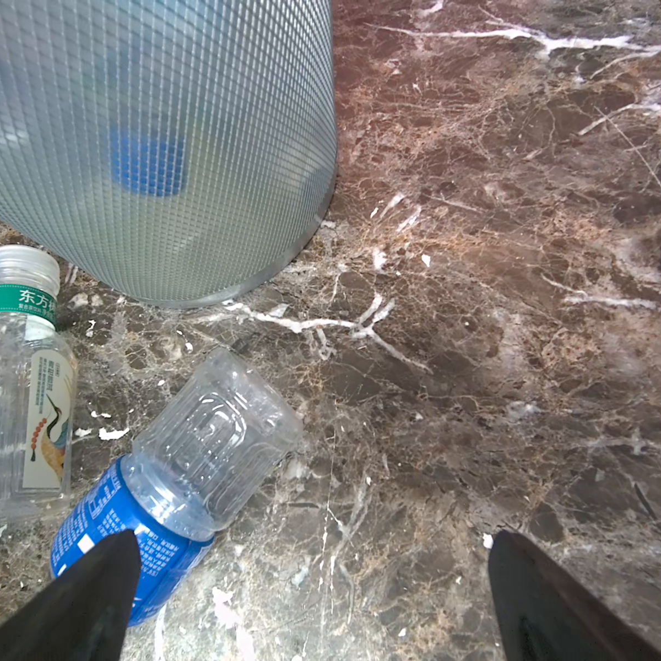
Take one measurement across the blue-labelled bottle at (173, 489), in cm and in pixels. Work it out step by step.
Real span ≈ 5.5 cm
Endpoints: (130, 453), (221, 529)
Apparent span = √((221 − 130)² + (529 − 453)²) = 119 px
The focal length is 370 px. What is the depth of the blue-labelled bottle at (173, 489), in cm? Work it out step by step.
Depth = focal length × real span ÷ apparent span = 370 × 5.5 ÷ 119 = 17.1 cm
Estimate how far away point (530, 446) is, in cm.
20.4
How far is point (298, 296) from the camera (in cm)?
25.3
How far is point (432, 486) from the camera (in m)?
0.206
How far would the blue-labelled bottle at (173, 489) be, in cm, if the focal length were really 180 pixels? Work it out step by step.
Depth = focal length × real span ÷ apparent span = 180 × 5.5 ÷ 119 = 8.3 cm
